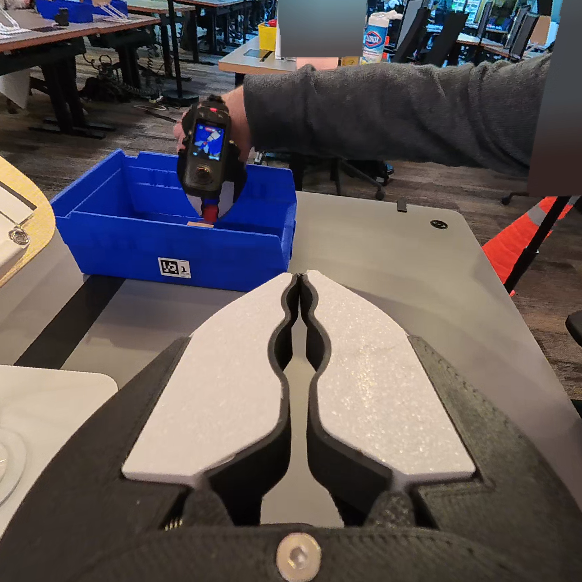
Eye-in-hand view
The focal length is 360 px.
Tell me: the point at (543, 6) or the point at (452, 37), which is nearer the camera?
the point at (452, 37)
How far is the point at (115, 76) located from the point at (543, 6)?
4292 millimetres
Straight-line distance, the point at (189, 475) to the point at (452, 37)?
3563 millimetres
